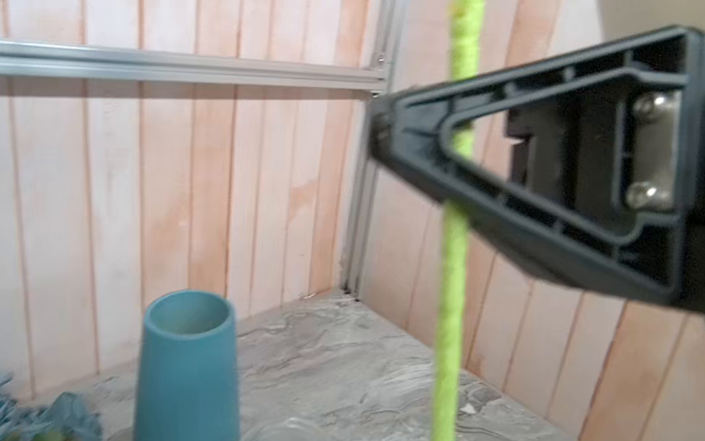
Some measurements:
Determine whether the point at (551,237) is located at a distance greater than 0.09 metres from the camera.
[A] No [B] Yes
B
